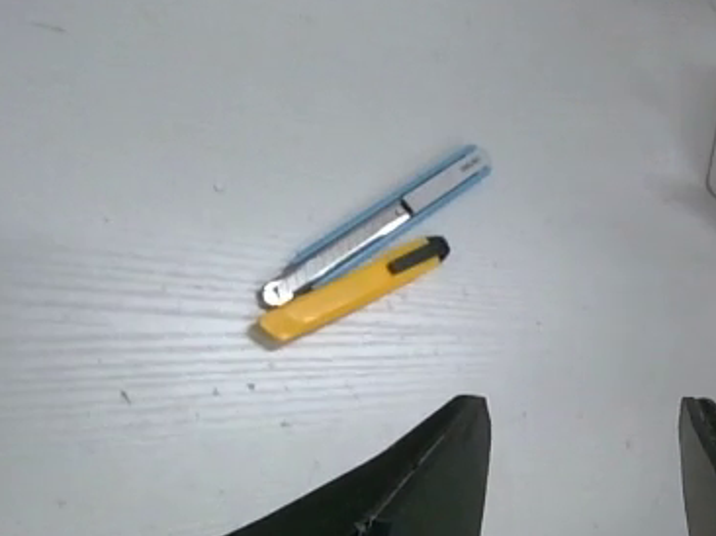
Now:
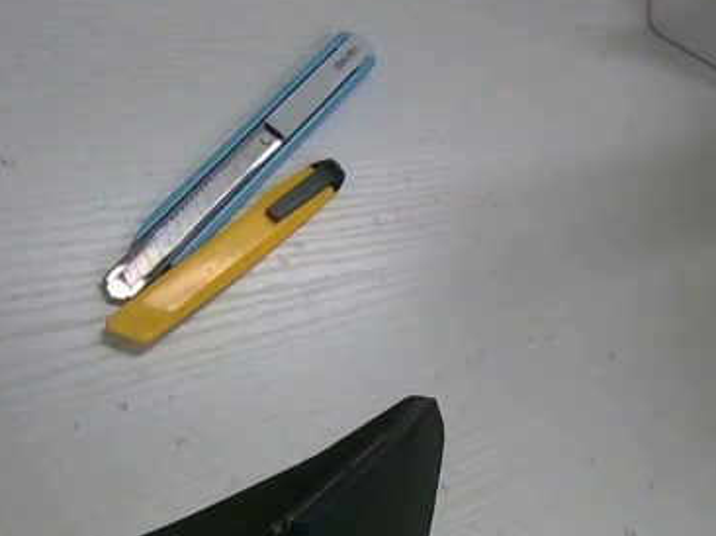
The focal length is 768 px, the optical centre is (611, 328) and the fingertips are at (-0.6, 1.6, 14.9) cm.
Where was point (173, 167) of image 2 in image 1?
[328, 217]
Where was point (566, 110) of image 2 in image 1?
[628, 238]
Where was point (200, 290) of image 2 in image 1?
[327, 312]
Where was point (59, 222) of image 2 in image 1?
[241, 239]
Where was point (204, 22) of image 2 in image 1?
[373, 117]
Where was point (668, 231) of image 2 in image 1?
[693, 352]
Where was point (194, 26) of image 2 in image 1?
[366, 119]
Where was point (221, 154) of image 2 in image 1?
[365, 215]
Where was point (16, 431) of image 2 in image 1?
[175, 385]
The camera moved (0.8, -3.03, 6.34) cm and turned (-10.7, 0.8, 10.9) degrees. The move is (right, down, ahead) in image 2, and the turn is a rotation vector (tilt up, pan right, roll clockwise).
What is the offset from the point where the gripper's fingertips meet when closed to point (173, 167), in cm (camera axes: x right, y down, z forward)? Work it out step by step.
Match in image 1: (328, 217)
Lens distortion: small
Without the rotation = (328, 217) rotated by (10.7, -0.8, -10.9) degrees = (274, 125)
Shift in x = 274 − 173 = 101 px
Pixels from centre = 274 − 611 = -337 px
Depth = (focal length × move right − pixels from centre × move ahead) ÷ shift = (768 × 0.8 − (-337) × 6.34) ÷ 101 = (614.4 − (-2136.58)) ÷ 101 = 2750.98 ÷ 101 = 27.2 cm
Right of the camera ≈ -15.7 cm
Down from the camera ≈ -5.8 cm
Offset = (right, down, depth) − fingertips = (-15.7, -5.8, 27.2) − (-0.6, 1.6, 14.9) = (-15.1, -7.4, 12.3) cm
Is that point where the fingertips would close? no
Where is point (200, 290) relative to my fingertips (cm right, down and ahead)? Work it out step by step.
Match in image 1: (327, 312)
Lens distortion: small
Without the rotation = (327, 312) rotated by (10.7, -0.8, -10.9) degrees = (299, 224)
Shift in x = 299 − 200 = 99 px
Pixels from centre = 299 − 611 = -312 px
Depth = (focal length × move right − pixels from centre × move ahead) ÷ shift = (768 × 0.8 − (-312) × 6.34) ÷ 99 = (614.4 − (-1978.08)) ÷ 99 = 2592.48 ÷ 99 = 26.2 cm
Right of the camera ≈ -14.2 cm
Down from the camera ≈ -1.3 cm
Offset = (right, down, depth) − fingertips = (-14.2, -1.3, 26.2) − (-0.6, 1.6, 14.9) = (-13.6, -2.9, 11.3) cm
Is that point where the fingertips would close? no
